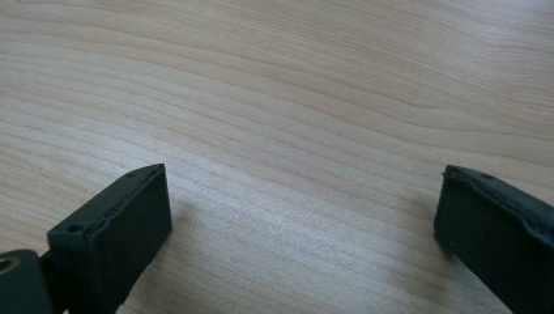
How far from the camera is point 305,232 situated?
10.1 centimetres

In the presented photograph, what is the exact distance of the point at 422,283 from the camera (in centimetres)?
9.4

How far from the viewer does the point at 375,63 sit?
0.437 ft

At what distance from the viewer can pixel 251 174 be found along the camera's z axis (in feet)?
0.36

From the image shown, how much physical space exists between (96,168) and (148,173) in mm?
52

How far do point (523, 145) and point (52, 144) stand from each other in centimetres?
19.4

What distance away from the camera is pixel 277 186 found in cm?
10.8

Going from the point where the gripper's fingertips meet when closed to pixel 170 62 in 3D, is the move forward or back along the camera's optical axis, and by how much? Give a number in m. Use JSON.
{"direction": "forward", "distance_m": 0.022}

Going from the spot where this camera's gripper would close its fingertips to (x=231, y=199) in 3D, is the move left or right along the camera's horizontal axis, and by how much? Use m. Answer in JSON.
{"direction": "left", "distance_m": 0.025}

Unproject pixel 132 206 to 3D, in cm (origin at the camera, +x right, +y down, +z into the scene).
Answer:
(-3.4, 1.2, 6.6)

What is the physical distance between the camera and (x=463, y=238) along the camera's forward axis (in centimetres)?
7.6

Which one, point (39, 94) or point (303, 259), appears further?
point (39, 94)

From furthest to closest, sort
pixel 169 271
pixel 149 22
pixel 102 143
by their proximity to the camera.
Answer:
1. pixel 149 22
2. pixel 102 143
3. pixel 169 271

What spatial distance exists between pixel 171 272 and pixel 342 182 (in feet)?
0.23

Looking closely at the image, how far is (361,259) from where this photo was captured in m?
0.10

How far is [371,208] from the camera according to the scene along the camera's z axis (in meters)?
0.10

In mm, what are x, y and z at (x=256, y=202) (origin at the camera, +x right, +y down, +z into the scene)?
(-7, 17, 106)

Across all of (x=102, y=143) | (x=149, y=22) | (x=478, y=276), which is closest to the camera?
(x=478, y=276)

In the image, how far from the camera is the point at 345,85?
12.8 cm

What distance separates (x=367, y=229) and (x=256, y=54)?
0.305 feet

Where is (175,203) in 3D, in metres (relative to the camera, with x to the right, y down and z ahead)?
(-0.038, 0.017, 0.106)

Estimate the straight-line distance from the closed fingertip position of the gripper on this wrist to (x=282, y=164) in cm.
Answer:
0.7

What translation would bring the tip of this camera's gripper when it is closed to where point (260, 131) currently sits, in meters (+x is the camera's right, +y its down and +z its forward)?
(-0.015, -0.017, 0.006)

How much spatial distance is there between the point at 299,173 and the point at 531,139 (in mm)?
97

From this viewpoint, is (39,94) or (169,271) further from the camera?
(39,94)

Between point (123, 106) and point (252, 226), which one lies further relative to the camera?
point (123, 106)

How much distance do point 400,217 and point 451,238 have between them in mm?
23
